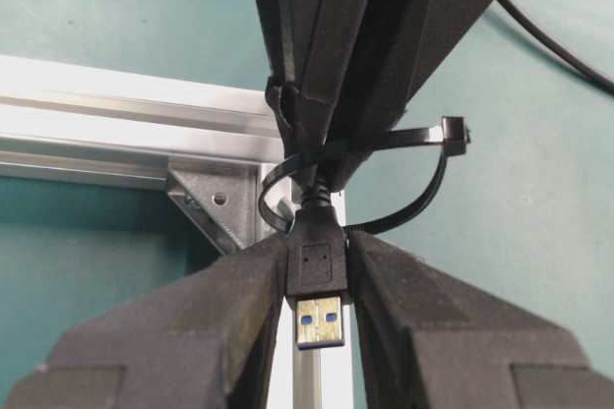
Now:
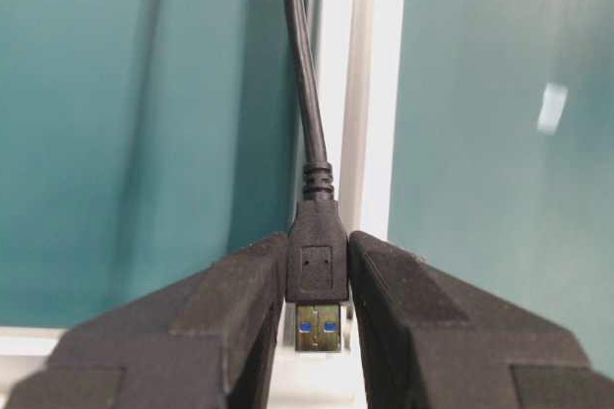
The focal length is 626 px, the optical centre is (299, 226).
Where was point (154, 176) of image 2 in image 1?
out of view
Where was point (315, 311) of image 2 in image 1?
moved
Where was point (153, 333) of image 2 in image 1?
on the gripper
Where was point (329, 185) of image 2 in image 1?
moved
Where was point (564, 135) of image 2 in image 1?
out of view
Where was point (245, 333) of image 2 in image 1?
on the gripper
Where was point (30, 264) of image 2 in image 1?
out of view
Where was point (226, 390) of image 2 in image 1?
on the gripper
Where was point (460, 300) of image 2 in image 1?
on the gripper
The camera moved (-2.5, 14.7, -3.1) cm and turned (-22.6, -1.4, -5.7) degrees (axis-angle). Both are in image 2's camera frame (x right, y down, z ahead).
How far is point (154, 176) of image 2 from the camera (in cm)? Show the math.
Same point in image 1: out of view, so can't triangulate
Estimated depth ≈ 21.7 cm
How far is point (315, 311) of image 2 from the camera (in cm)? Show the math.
Same point in image 1: it moved, so can't triangulate
Estimated depth ≈ 13.9 cm
